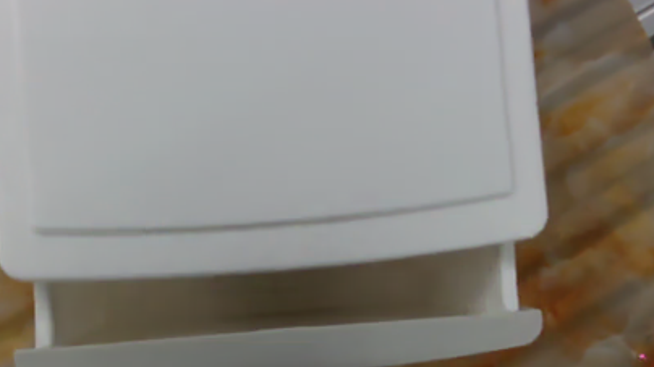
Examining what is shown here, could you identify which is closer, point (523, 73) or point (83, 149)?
point (83, 149)

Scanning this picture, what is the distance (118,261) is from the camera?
0.214 metres

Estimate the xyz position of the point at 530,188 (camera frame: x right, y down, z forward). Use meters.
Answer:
(0.063, 0.002, 0.233)

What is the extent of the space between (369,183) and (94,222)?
0.084m

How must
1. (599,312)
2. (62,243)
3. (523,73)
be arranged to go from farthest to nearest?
(599,312), (523,73), (62,243)

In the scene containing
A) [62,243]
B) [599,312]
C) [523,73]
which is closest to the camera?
[62,243]

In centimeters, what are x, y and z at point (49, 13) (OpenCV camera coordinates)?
(-8.2, -5.0, 21.7)

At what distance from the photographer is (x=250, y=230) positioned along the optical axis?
0.220 meters

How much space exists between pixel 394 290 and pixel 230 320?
0.194 feet

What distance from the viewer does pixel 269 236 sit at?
0.221 m

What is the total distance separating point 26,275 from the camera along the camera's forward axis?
0.693 ft

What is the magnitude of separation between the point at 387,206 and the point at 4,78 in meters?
0.121

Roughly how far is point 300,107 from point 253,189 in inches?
1.14

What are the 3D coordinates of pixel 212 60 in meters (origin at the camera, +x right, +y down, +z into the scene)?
(-0.034, -0.037, 0.222)

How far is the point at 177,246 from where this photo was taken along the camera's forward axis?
0.712 feet

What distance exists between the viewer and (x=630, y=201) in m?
0.448

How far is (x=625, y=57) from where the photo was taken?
1.497 ft

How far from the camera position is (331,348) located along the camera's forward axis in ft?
0.697

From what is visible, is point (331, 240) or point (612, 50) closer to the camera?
point (331, 240)

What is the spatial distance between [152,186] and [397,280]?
0.311 ft

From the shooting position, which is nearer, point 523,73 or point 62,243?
point 62,243

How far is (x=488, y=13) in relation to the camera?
0.777ft

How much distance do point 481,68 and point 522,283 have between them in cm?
23.1
